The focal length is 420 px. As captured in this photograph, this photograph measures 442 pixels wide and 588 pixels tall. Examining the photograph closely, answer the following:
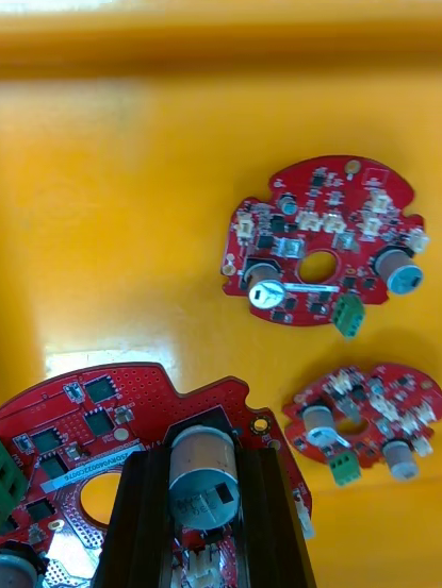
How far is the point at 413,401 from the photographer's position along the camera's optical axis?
242 millimetres

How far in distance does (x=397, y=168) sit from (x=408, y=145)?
11 mm

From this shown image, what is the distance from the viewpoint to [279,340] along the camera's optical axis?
0.23m

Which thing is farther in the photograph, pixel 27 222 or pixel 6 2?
pixel 27 222

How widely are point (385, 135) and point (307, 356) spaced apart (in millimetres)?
119

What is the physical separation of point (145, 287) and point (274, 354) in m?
0.08

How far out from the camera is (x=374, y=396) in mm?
234

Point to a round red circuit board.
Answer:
(77, 414)

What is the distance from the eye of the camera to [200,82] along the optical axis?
15.9cm

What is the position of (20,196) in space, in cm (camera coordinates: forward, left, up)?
(17.2, 8.5, 4.2)

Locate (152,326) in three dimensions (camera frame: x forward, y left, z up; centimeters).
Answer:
(21.2, 3.4, -1.6)

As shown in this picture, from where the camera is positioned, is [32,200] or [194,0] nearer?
[194,0]

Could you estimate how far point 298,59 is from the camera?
16.0 cm

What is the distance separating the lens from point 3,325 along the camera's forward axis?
0.656 ft

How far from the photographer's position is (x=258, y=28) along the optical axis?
0.15 metres

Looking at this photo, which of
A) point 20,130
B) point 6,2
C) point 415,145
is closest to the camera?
point 6,2

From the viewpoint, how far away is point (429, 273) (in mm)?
218

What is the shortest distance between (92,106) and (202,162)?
0.162 ft
